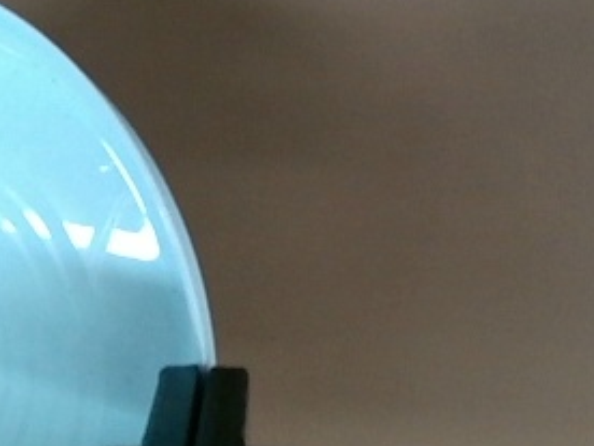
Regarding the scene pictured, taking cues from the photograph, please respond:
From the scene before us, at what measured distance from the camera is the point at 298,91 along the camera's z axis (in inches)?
14.89

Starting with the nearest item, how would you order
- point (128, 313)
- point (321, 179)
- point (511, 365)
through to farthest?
1. point (128, 313)
2. point (321, 179)
3. point (511, 365)

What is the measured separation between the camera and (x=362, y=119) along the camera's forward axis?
384 millimetres

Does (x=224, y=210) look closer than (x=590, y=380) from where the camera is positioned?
Yes

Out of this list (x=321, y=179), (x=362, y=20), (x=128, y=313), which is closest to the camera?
(x=128, y=313)

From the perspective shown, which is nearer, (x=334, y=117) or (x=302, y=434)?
(x=334, y=117)

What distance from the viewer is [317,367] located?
44.7 centimetres

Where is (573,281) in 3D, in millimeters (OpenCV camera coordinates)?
(136, 28, 421)

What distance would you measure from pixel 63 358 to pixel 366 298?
0.25 m

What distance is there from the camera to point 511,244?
0.41 m

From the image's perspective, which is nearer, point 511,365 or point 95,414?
point 95,414

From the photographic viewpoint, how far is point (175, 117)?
1.262ft

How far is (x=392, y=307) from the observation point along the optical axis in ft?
1.41

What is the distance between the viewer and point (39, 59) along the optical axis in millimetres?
176

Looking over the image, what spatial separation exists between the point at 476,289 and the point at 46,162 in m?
0.28

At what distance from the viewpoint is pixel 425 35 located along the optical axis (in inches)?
14.40

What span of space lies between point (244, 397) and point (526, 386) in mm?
328

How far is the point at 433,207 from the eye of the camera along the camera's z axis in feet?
1.33

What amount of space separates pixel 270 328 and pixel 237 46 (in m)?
0.15

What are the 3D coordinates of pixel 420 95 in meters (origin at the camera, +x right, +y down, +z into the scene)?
(0.056, -0.058, 0.379)

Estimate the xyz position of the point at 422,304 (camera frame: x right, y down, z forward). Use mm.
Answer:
(63, 40, 429)

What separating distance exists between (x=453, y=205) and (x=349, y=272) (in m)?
0.06

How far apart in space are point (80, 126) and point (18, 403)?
2.66 inches
